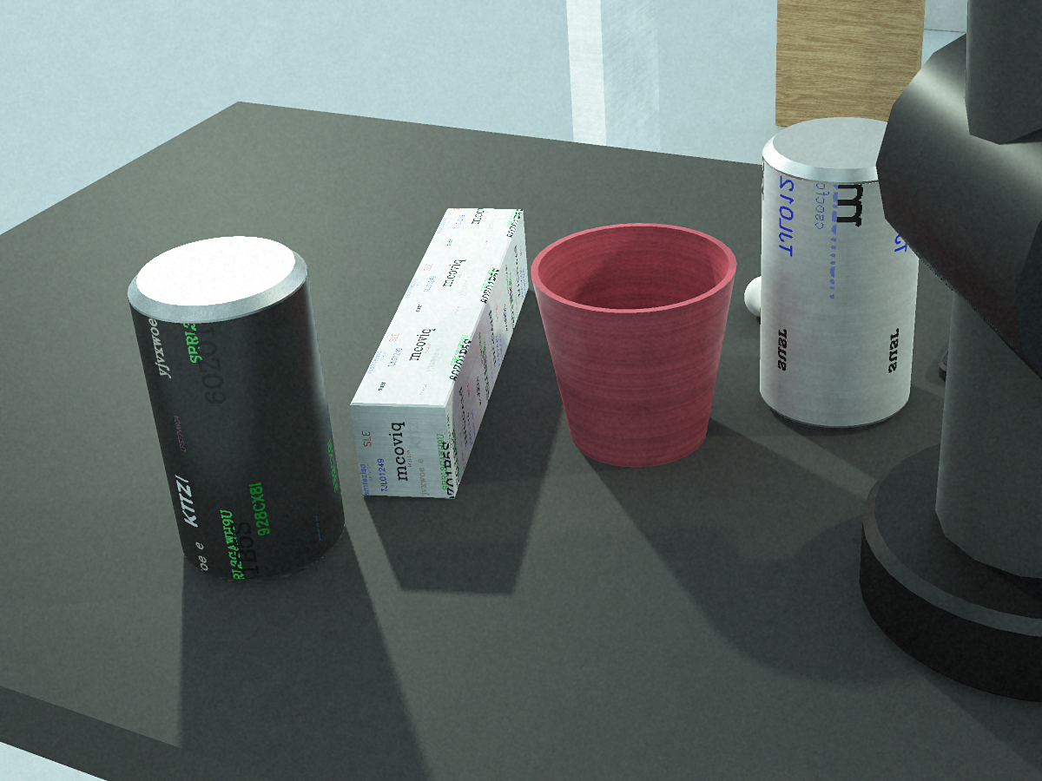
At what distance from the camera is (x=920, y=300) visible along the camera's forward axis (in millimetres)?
775

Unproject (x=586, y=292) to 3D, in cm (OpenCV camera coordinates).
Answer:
(2.9, -4.3, 68.6)

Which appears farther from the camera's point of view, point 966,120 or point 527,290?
point 527,290

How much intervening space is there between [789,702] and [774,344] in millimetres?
190

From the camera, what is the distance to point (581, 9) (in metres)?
1.75

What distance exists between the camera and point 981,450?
0.51 metres

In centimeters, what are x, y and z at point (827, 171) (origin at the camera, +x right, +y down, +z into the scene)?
(12.1, -8.7, 61.6)

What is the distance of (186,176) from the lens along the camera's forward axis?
98.6 centimetres

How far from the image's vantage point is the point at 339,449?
690mm

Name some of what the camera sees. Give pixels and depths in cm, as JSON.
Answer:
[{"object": "cup", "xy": [636, 356], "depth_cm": 62.3}]

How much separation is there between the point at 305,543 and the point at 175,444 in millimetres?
64

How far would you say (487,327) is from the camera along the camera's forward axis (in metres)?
0.71

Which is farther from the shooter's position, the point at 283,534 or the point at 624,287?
the point at 624,287

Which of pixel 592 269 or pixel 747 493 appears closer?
pixel 747 493

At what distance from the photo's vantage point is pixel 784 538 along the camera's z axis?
610mm

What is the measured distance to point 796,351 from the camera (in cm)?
66.0

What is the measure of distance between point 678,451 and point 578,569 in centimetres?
8.6

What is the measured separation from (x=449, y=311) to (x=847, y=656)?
0.25 m
